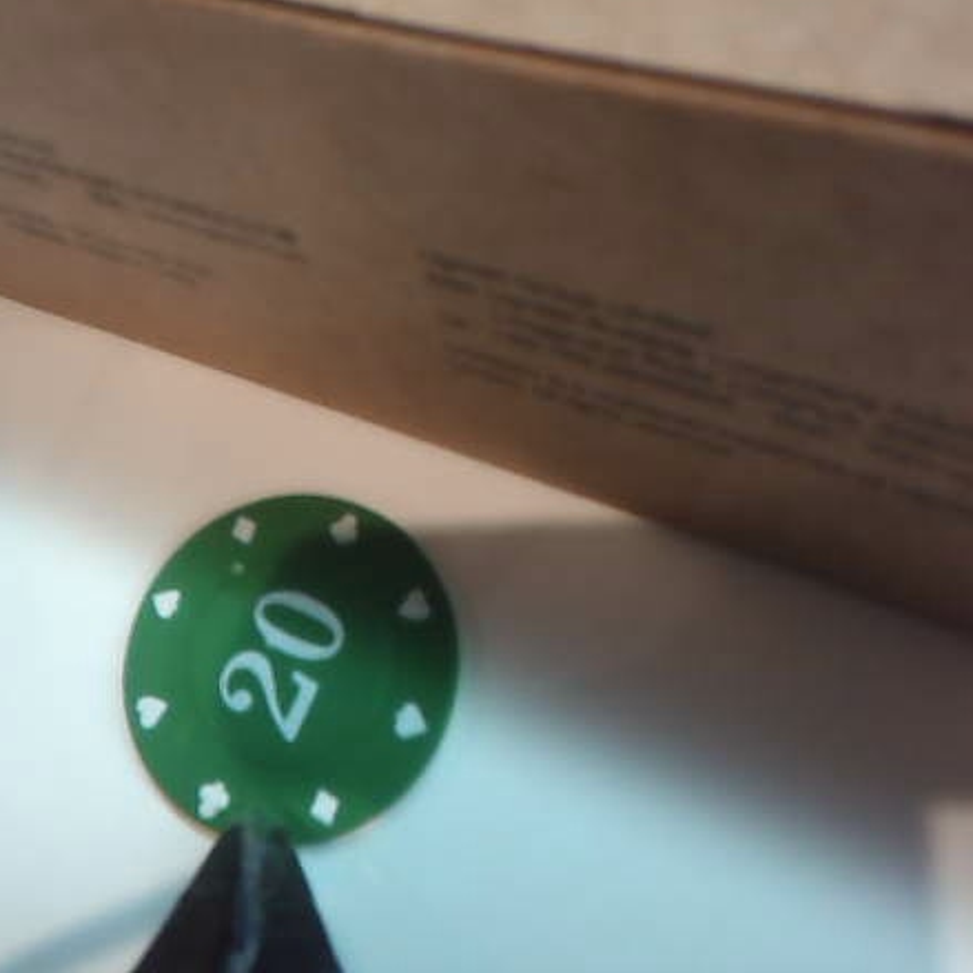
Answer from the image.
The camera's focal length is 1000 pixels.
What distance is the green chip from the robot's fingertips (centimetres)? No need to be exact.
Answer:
Approximately 2cm
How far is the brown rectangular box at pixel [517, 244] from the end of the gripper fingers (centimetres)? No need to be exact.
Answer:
Approximately 6cm
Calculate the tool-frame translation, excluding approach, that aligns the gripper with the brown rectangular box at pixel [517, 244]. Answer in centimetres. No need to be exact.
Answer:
2cm right, then 6cm up
